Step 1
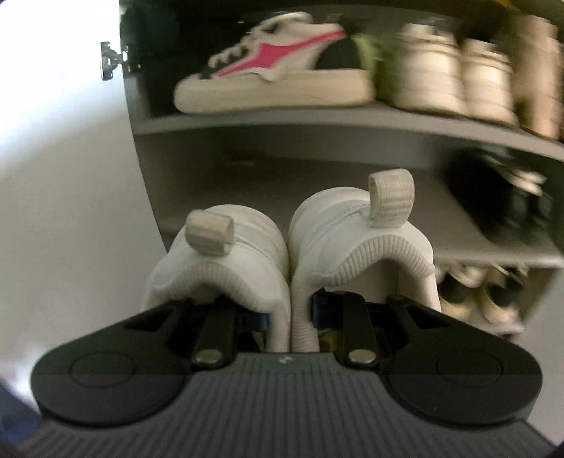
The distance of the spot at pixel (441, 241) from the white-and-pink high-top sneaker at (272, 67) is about 32.7cm.
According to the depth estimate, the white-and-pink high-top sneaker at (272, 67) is 26.6cm from the camera.
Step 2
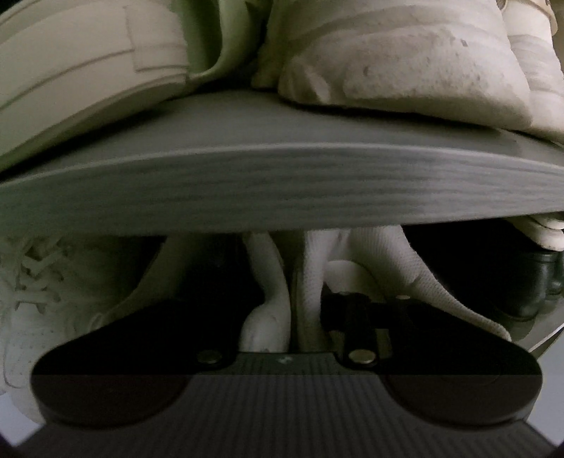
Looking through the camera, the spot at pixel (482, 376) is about 4.0cm away.
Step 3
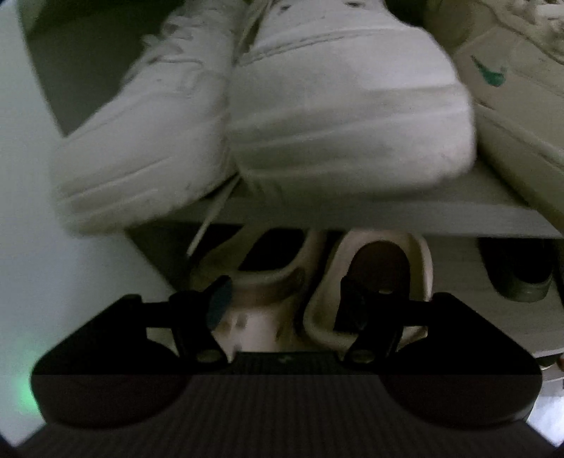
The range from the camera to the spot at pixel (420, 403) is 4.1cm.
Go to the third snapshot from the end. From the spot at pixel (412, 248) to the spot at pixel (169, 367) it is 8.2cm.
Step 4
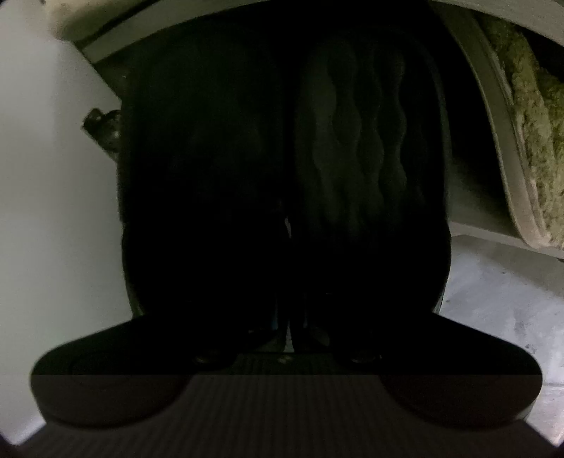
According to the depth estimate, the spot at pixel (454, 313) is 34.0cm from the camera.
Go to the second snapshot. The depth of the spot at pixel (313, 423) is 3.7cm.
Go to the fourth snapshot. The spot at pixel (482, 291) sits 33.7cm from the camera.
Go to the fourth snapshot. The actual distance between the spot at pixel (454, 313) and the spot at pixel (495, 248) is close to 12.2cm.
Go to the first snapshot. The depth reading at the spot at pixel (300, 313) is 9.9cm.
